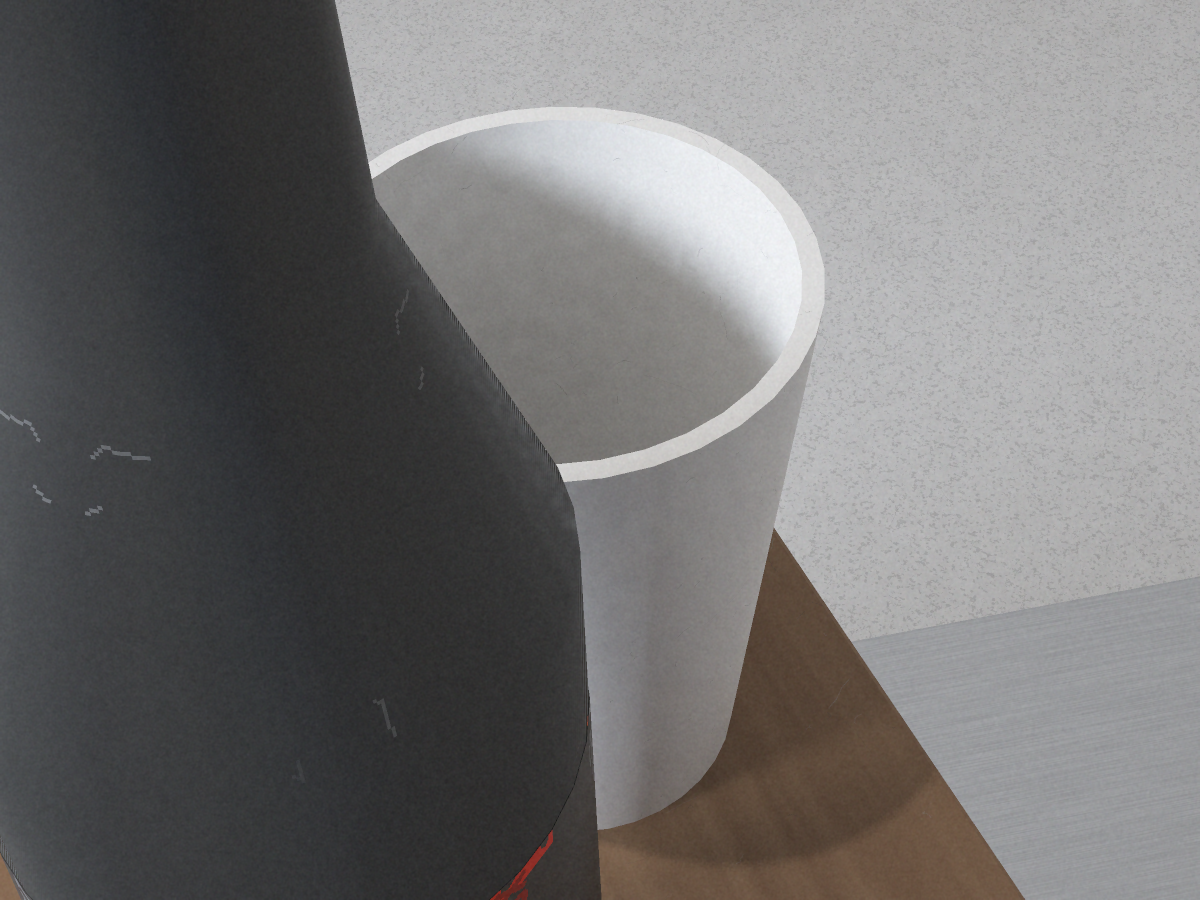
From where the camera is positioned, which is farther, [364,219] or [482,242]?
[482,242]

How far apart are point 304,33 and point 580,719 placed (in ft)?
0.268

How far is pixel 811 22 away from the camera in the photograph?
176.1 centimetres

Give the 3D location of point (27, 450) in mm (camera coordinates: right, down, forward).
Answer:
(-43, 0, 159)

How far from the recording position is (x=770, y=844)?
0.331m

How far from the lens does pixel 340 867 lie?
0.585 ft

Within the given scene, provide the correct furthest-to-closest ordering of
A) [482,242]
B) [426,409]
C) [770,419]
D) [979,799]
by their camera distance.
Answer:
[979,799] > [482,242] > [770,419] > [426,409]

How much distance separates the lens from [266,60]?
140 mm

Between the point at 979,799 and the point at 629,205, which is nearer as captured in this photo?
the point at 629,205

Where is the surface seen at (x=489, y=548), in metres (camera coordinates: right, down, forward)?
(-0.009, 0.008, 0.176)

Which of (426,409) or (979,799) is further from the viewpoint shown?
(979,799)

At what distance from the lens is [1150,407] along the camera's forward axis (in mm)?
1457

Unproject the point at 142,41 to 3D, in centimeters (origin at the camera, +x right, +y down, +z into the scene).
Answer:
(-2.9, -2.6, 13.3)

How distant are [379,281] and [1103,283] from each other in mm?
1435

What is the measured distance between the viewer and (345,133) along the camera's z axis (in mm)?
152

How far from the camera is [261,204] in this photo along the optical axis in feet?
0.478

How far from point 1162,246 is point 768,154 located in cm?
30.7

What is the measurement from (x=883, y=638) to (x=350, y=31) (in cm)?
129.2

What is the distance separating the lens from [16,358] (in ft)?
0.510

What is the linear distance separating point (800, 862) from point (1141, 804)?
0.785 feet

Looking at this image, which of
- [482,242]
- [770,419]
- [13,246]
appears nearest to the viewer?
[13,246]

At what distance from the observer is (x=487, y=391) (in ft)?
0.591

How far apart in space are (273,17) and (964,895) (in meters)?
0.223
